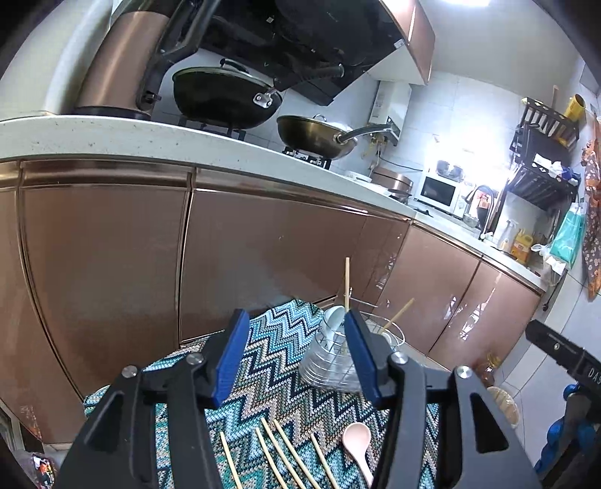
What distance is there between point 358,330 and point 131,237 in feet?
0.976

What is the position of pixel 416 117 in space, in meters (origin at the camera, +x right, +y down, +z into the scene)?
(0.984, -1.119, 1.477)

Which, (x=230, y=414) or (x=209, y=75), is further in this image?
(x=209, y=75)

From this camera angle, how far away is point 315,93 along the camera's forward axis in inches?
36.90

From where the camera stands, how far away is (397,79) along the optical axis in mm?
1106

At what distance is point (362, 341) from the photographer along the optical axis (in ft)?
0.306

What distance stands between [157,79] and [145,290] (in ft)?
1.042

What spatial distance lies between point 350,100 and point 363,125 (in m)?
0.237

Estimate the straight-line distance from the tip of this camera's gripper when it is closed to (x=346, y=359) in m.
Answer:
0.244

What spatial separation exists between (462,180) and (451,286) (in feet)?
2.875

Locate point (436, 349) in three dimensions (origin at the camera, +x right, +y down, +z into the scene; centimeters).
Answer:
(79.6, 54.8, 106.0)

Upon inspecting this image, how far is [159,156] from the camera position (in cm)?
22.9

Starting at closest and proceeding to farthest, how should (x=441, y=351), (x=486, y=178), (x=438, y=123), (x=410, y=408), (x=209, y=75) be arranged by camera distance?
(x=410, y=408) < (x=209, y=75) < (x=441, y=351) < (x=486, y=178) < (x=438, y=123)

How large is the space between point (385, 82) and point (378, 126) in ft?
3.815

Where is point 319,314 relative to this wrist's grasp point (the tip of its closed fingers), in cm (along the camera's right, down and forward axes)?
(5.5, 11.9, 43.7)

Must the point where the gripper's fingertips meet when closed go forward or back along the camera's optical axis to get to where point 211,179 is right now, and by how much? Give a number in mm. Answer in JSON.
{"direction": "forward", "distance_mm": 173}

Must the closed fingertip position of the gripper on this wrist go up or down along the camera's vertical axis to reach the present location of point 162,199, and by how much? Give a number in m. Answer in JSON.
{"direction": "up", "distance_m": 0.106}

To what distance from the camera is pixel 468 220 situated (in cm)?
128.9

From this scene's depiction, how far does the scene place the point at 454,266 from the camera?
998 mm

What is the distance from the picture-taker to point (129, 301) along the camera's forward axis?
11.02 inches

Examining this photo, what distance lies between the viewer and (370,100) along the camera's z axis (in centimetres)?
131.7

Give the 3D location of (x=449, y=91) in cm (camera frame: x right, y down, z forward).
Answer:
(126.2, -133.6, 124.0)

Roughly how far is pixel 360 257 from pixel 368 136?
1.116 m

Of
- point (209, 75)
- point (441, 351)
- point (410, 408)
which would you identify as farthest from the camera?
point (441, 351)

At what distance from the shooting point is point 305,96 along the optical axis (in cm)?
95.2

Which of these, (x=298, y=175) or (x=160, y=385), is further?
(x=298, y=175)

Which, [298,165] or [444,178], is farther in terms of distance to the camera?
[444,178]
